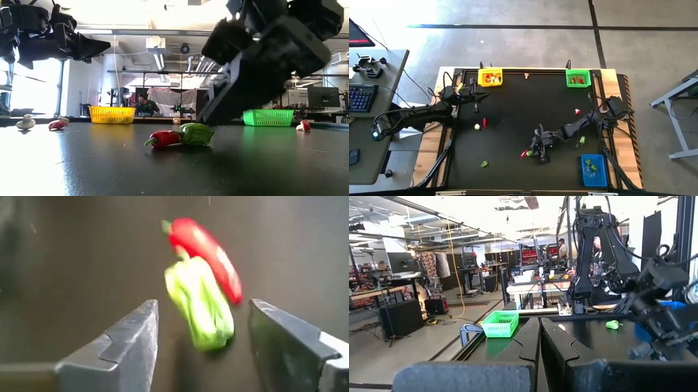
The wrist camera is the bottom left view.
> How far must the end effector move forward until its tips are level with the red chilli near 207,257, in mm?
About 28 millimeters along the axis.
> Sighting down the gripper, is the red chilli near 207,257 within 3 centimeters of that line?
yes
